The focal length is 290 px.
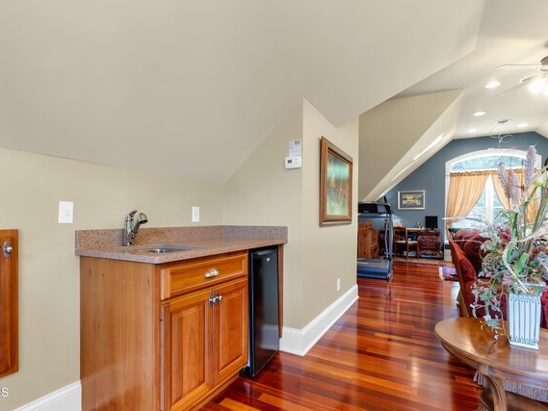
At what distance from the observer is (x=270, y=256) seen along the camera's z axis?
2162 mm

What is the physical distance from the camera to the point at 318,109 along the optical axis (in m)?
2.59

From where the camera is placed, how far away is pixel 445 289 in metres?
4.42

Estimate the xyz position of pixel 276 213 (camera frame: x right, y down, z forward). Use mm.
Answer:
(21, 63, 2410)

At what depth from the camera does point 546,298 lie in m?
2.17

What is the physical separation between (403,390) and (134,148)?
7.32 feet

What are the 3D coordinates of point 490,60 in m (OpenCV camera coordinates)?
(2.45, -1.65, 3.41)

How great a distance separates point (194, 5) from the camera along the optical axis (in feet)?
4.29

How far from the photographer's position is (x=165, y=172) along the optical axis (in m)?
2.08

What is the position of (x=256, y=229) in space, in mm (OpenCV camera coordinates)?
(-150, 204, 2503)

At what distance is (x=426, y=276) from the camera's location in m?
5.29

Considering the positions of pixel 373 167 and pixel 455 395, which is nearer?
pixel 455 395

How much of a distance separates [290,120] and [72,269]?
5.83ft

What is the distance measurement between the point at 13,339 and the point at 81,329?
0.31 meters

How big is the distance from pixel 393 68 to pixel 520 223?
65.2 inches

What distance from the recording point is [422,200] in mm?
8048

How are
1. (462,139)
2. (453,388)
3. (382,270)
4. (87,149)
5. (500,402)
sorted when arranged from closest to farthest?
(500,402)
(87,149)
(453,388)
(382,270)
(462,139)

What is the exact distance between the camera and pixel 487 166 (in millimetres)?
7553

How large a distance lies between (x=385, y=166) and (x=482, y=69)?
2.06 meters

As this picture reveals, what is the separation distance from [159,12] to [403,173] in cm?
736

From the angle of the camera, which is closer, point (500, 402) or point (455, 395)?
point (500, 402)

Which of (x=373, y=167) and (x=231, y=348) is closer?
(x=231, y=348)

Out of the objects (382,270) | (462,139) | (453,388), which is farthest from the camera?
(462,139)
